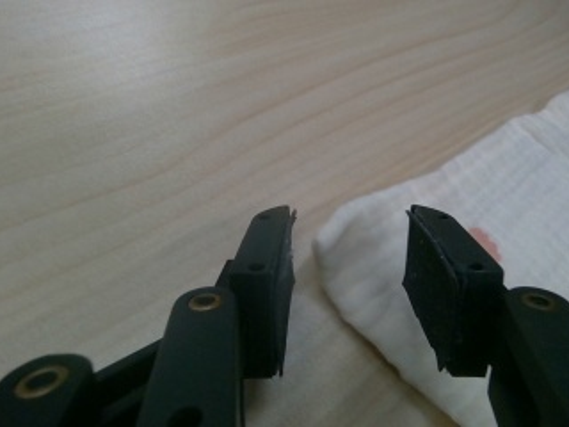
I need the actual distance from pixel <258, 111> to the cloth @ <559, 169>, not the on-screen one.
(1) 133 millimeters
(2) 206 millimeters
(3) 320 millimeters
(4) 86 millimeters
1

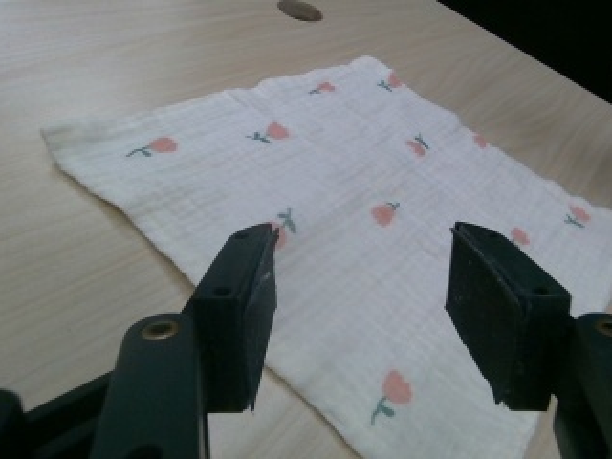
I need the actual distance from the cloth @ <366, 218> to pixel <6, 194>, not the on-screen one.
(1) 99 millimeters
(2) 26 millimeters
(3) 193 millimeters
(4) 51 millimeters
3

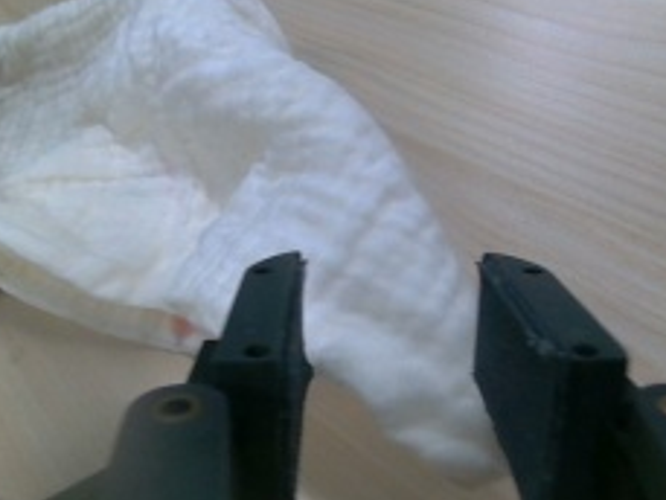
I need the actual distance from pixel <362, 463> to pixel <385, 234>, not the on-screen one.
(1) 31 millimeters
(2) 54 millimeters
2

